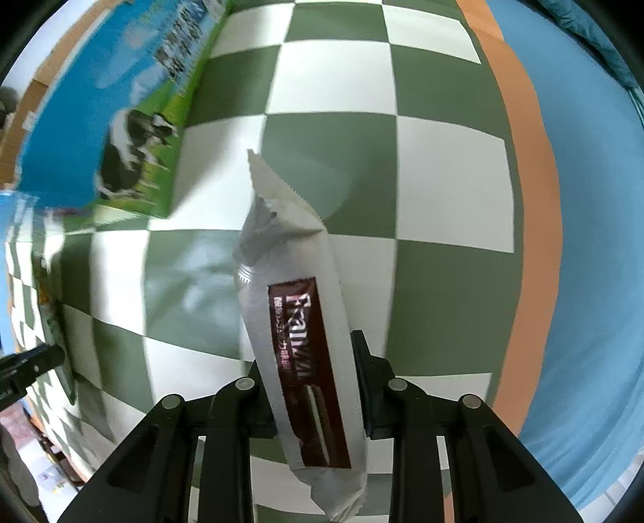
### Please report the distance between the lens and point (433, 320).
roughly 13.7cm

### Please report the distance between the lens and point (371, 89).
roughly 13.1cm

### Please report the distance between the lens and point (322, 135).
roughly 13.6cm

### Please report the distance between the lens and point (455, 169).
roughly 12.9cm

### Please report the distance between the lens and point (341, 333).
roughly 7.4cm

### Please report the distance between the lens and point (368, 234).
roughly 13.8cm

